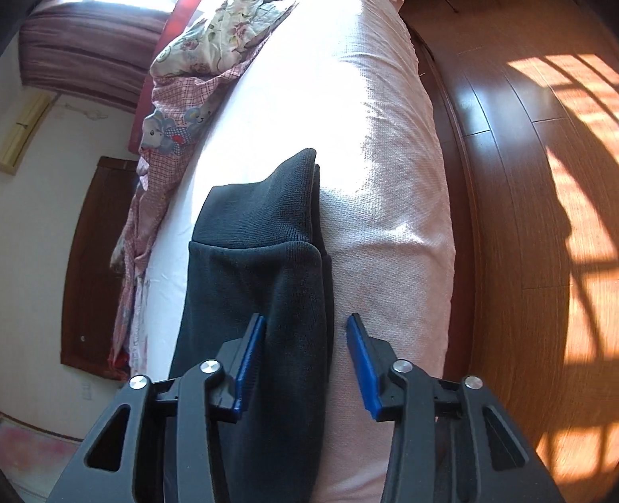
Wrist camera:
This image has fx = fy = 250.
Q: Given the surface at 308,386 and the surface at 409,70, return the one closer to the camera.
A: the surface at 308,386
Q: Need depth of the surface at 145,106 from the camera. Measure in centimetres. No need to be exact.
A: 108 cm
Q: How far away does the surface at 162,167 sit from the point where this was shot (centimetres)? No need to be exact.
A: 50 cm
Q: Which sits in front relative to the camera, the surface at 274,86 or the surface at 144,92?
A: the surface at 274,86
